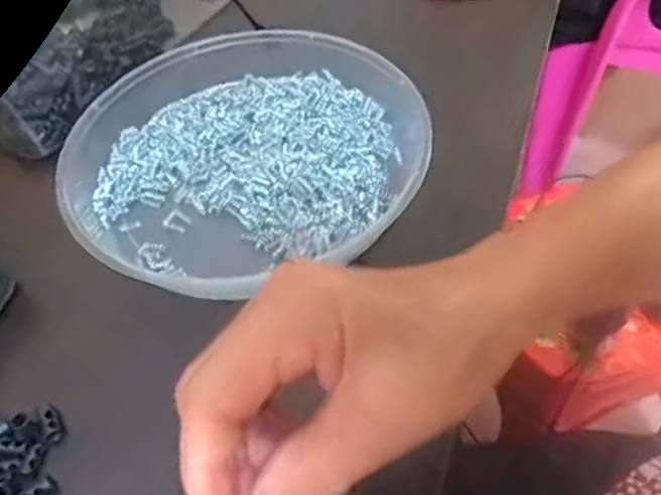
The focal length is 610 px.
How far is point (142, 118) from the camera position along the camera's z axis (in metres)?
0.456

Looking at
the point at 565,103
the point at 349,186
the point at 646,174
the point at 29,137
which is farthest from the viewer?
the point at 565,103

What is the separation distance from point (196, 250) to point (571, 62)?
93.7 centimetres

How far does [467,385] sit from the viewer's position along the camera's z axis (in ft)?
0.600

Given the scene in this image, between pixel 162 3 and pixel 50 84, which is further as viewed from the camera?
pixel 162 3

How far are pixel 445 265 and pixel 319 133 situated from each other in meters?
0.236

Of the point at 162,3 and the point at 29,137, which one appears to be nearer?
the point at 29,137

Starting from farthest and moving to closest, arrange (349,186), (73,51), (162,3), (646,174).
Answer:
(162,3) → (73,51) → (349,186) → (646,174)

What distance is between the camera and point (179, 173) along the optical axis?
426mm

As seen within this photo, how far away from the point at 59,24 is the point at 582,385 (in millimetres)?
642

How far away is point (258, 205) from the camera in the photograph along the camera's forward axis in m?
0.397

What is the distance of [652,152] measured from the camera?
25.1 centimetres

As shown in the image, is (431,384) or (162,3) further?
(162,3)

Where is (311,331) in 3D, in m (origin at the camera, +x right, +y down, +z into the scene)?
(-0.005, 0.024, 0.176)

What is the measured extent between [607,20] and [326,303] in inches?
39.94

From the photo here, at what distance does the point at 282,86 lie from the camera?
0.467 m

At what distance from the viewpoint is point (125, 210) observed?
0.409 meters

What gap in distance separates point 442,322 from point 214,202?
25.1cm

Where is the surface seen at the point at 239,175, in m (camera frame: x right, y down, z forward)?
(-0.062, -0.049, 0.416)

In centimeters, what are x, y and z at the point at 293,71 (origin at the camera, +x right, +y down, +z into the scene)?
(-2.8, -13.5, 47.2)

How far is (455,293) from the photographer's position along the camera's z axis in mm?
199

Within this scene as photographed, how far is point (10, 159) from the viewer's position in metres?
0.442

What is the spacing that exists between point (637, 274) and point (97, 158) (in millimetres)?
348
